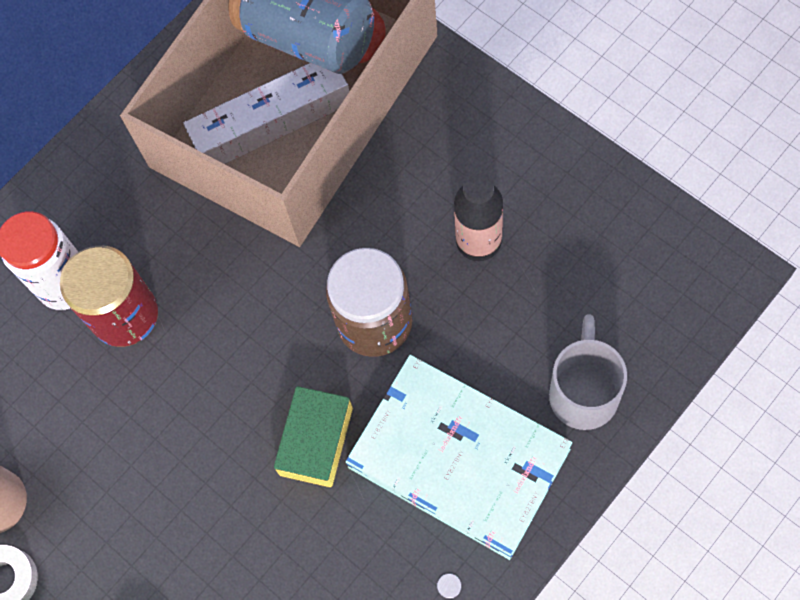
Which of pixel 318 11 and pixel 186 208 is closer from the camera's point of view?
pixel 318 11

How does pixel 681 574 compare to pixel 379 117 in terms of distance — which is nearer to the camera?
pixel 379 117

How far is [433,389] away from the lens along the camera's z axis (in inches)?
49.41

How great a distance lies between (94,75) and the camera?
191.9 cm

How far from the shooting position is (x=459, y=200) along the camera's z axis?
1237 millimetres

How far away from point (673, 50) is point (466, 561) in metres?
1.27

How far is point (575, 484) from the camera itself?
124.3 centimetres

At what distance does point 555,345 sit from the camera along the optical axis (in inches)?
50.96

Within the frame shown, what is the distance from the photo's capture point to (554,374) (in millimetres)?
1205

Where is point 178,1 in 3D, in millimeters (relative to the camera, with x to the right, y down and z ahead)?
(-351, -474, 1976)

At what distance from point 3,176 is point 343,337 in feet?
2.80

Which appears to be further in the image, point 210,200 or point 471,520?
point 210,200

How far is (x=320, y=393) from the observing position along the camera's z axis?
125.5 cm

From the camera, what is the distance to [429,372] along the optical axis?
4.139 feet

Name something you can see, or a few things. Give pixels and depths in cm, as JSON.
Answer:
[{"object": "can", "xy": [109, 296], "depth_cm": 122.5}, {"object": "mug", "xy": [587, 381], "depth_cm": 127.5}]

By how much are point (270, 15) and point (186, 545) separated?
0.55 meters

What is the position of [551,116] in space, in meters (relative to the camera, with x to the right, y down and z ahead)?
(0.169, -0.204, 1.386)

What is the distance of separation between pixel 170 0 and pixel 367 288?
942 millimetres
